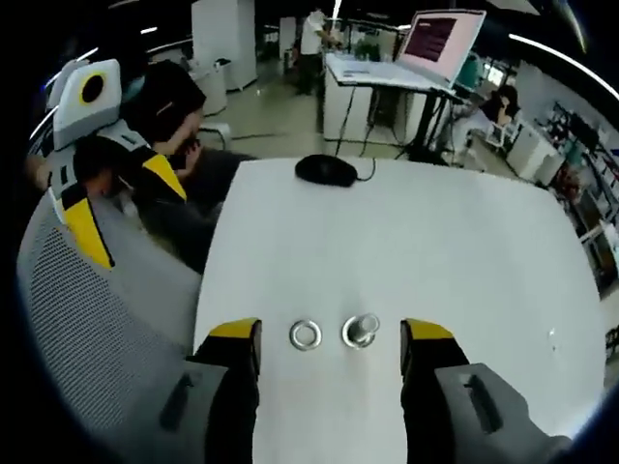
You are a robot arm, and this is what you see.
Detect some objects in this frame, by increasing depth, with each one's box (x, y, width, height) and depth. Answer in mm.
silver metal ring: [341, 316, 34, 33], 210 mm
silver metal ring: [289, 320, 33, 31], 216 mm
white desk: [323, 53, 130, 91], 313 mm
black computer mouse: [295, 155, 63, 33], 345 mm
white desk: [190, 65, 37, 51], 2031 mm

